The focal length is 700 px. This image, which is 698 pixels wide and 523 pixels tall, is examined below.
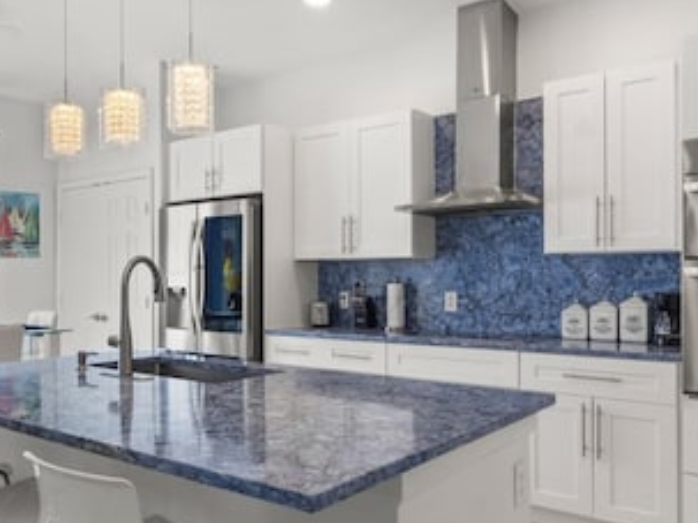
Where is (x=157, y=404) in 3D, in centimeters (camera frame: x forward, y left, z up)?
(176, 50, -37)

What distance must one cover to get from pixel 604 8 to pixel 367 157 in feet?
4.80

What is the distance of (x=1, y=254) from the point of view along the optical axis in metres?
5.43

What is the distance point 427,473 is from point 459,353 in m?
2.16

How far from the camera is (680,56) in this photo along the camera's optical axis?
350 centimetres

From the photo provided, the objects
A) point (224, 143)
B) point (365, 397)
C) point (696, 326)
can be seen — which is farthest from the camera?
point (224, 143)

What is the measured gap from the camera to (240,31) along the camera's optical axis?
4264 mm

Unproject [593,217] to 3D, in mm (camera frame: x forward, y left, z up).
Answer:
(3594, -1165, 207)

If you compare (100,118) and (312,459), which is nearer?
(312,459)

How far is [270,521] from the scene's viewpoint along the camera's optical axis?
62.8 inches

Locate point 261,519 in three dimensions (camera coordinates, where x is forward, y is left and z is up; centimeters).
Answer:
(161, 21, -61)

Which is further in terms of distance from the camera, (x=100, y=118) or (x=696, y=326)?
(x=696, y=326)

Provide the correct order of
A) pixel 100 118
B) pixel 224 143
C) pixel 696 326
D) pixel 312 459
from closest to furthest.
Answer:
pixel 312 459 → pixel 100 118 → pixel 696 326 → pixel 224 143

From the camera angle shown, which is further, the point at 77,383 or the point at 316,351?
the point at 316,351

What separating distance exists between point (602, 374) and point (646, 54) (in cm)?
167

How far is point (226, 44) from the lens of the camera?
14.7 ft

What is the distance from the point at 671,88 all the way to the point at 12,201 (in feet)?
15.5

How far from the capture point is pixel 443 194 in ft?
14.1

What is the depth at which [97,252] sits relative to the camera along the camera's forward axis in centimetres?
552

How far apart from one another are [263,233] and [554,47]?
6.47 ft

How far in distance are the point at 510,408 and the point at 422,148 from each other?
2.70 meters

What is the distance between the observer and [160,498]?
182cm

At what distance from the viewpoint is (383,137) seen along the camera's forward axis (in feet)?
13.9
